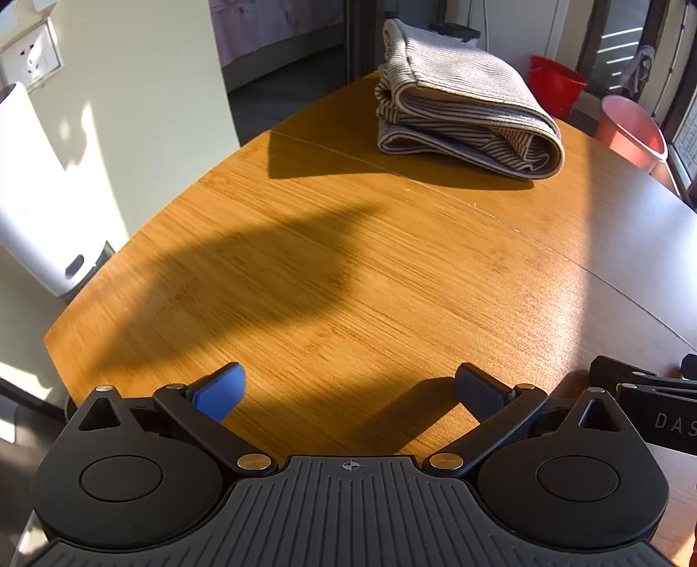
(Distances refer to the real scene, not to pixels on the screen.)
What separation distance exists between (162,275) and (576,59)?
2.080 m

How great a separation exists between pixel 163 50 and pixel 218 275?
518mm

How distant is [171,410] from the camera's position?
0.253 ft

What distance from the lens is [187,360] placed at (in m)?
0.148

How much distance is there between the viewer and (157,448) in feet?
0.193

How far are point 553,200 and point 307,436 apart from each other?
0.782 feet

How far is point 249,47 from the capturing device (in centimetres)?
113.3

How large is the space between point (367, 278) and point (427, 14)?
194.1cm

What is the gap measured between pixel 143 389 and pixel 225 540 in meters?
0.132

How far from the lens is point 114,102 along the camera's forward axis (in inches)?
14.18

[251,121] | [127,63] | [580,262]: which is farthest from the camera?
[251,121]

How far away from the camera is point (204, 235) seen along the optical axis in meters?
0.193

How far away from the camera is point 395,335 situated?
6.16 inches

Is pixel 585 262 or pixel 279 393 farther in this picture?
pixel 585 262

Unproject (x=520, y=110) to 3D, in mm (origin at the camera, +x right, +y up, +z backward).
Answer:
(126, 134, -192)

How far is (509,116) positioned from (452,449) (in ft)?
0.734

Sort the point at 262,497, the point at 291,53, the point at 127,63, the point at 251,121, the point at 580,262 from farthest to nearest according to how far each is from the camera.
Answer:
the point at 291,53, the point at 251,121, the point at 127,63, the point at 580,262, the point at 262,497

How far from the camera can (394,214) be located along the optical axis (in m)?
0.201

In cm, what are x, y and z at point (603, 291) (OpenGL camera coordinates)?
(16.8, -0.1, -17.0)

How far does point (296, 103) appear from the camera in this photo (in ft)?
3.955

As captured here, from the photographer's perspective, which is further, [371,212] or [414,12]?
[414,12]

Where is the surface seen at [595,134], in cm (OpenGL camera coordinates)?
(116.8, 74.4, -110.4)

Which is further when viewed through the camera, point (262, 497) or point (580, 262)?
point (580, 262)
